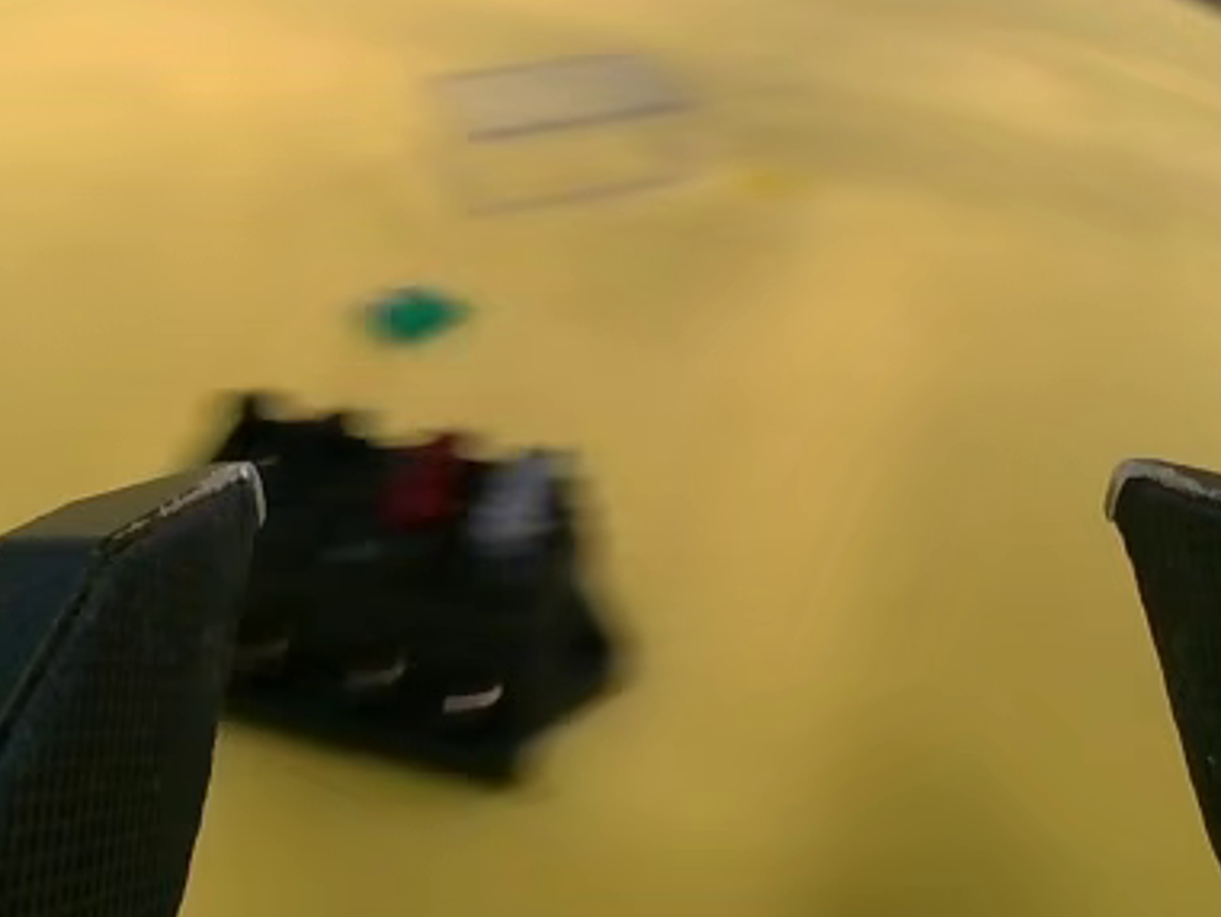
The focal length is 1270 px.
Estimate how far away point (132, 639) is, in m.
0.07
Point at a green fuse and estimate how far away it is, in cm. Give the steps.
Position in the image: (411, 315)
Opposite edges: (366, 315), (466, 315)
Apparent span = 466 - 366 = 100 px
Actual span ≈ 2.3 cm
Distance = focal length × actual span / apparent span = 1270 × 2.3 / 100 = 29.2 cm
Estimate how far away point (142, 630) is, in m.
0.08
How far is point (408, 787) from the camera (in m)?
0.19
